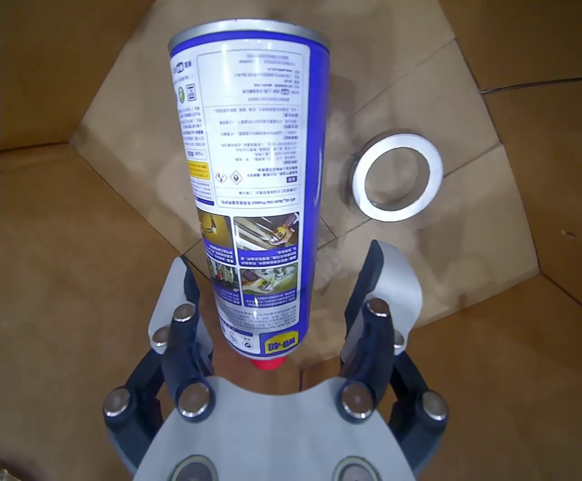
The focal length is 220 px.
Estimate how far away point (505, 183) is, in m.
0.13
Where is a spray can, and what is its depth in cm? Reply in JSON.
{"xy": [255, 181], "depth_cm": 7.5}
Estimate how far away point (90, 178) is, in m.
0.15
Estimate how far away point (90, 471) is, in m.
0.08
